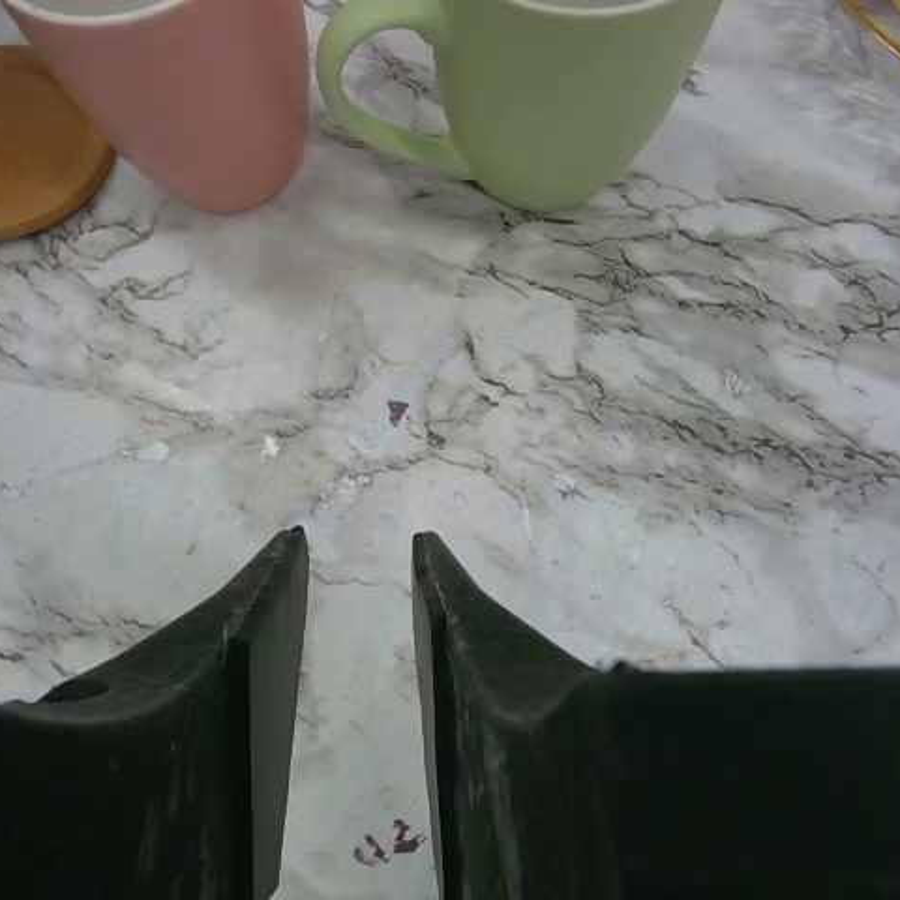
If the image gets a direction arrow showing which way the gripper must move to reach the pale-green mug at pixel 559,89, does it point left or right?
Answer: right
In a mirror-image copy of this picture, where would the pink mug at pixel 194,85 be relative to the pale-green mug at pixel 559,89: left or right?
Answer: right
